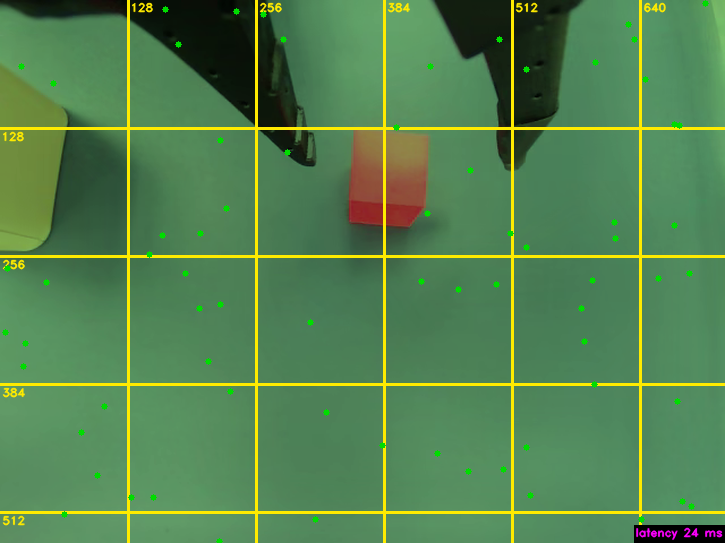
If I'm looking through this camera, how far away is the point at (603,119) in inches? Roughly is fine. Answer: 8in.
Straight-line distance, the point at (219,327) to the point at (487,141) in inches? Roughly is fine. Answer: 9in.
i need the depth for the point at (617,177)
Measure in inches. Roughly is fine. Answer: 8in.
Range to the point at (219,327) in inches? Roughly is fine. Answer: 7in.
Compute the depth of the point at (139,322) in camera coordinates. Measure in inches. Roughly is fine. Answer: 7in.
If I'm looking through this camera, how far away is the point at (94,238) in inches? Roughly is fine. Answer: 7in.
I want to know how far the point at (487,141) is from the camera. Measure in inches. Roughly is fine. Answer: 8in.
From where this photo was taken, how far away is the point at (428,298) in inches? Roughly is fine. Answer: 7in.
